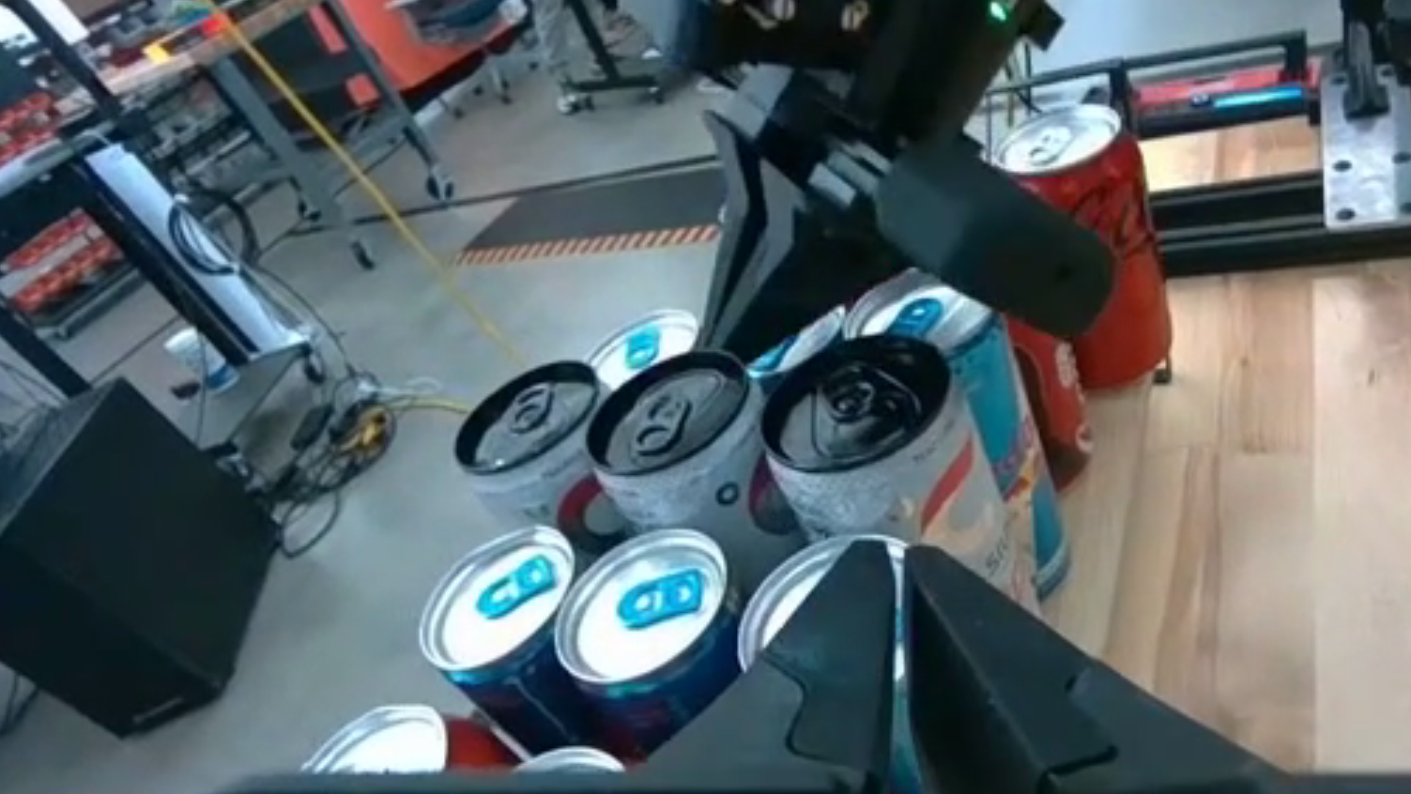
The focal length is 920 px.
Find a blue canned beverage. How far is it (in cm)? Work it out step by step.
Location: (488, 612)
Edges: (489, 545), (516, 743)
Apparent size = sqrt((516 - 489)^2 + (743 - 545)^2) = 200 px
Physical size ≈ 6.1 cm
Distance from the camera = focal length * physical size / apparent size = 920 * 6.1 / 200 = 28.1 cm
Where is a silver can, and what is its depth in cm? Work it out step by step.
Location: (677, 426)
Edges: (635, 523), (759, 440)
Apparent size = sqrt((759 - 635)^2 + (523 - 440)^2) = 149 px
Physical size ≈ 4.4 cm
Distance from the camera = focal length * physical size / apparent size = 920 * 4.4 / 149 = 27.2 cm
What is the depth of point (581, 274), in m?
3.01
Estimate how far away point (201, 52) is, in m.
3.28
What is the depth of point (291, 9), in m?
3.54
